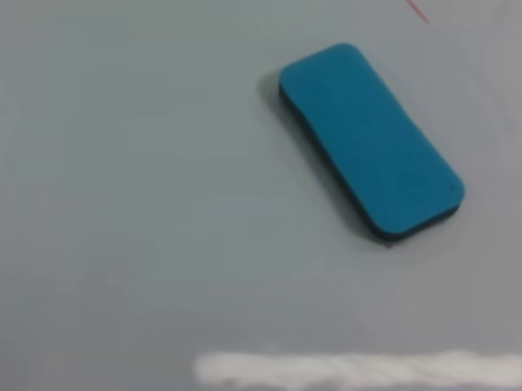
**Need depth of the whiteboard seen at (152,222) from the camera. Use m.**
0.374 m

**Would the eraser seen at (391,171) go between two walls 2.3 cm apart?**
Nope

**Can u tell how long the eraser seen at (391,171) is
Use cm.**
10.3 cm

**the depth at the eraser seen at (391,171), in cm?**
36.3 cm

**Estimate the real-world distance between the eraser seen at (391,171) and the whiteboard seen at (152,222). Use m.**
0.121 m

